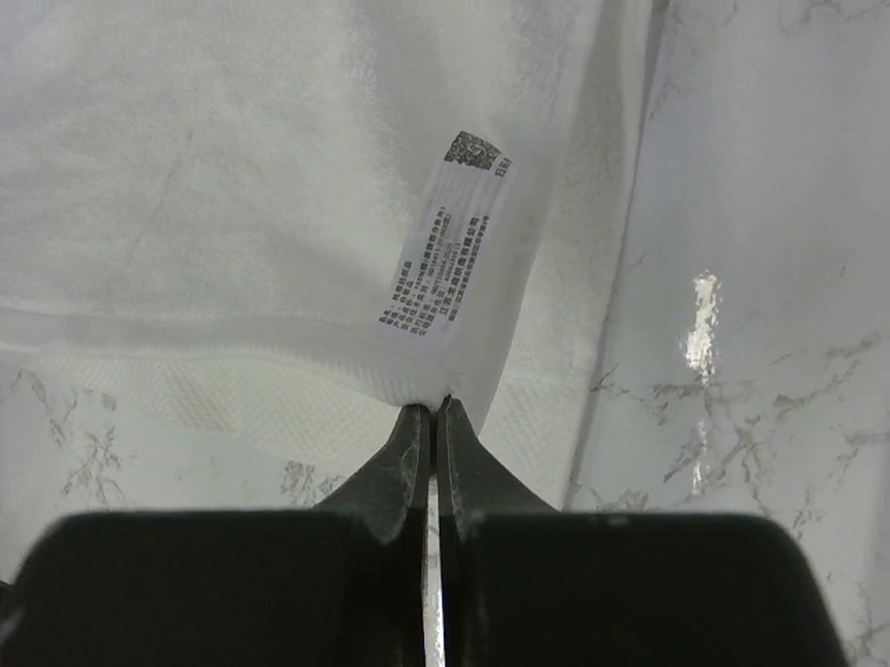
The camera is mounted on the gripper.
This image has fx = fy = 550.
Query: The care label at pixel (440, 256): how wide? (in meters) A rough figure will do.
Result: 0.02 m
